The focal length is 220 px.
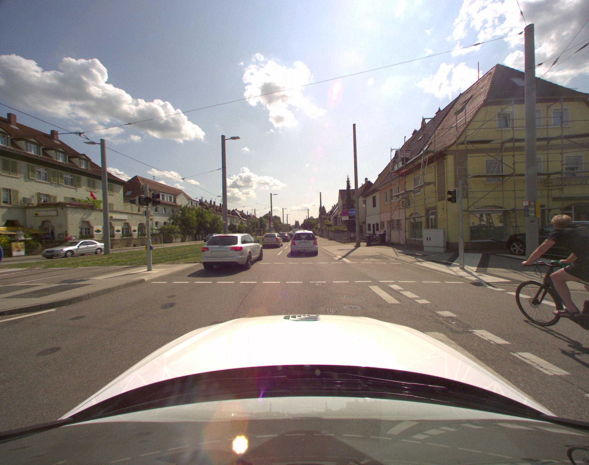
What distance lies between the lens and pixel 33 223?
23.7 m

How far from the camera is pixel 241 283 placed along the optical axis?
6.63 m

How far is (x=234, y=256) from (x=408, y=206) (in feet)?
52.7

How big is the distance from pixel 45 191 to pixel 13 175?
119 inches

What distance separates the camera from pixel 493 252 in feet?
39.0

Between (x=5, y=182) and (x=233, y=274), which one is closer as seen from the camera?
(x=233, y=274)

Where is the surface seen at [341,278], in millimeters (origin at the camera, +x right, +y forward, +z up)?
(1414, 7225, -1517)

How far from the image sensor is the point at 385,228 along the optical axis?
79.2 feet

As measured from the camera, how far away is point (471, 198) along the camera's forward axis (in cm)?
1330

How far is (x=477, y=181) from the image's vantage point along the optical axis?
1348 cm

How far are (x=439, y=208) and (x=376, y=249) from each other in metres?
4.84

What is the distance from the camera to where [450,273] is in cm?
805

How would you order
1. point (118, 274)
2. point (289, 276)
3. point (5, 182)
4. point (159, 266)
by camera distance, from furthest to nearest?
point (5, 182), point (159, 266), point (118, 274), point (289, 276)

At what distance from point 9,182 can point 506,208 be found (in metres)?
43.3

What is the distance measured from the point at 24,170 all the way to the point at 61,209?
580 centimetres

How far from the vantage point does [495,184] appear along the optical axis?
529 inches

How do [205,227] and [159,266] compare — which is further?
[205,227]

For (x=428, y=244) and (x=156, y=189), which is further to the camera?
(x=156, y=189)

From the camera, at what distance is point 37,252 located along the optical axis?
829 inches

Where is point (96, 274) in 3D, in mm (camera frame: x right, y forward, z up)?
(-8054, 8775, -1694)

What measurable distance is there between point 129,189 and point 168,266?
45.3m

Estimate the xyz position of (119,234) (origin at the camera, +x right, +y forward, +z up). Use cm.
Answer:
(-2469, 3044, -48)

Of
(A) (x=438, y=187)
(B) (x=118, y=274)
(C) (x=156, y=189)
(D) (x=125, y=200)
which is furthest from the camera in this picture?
(C) (x=156, y=189)
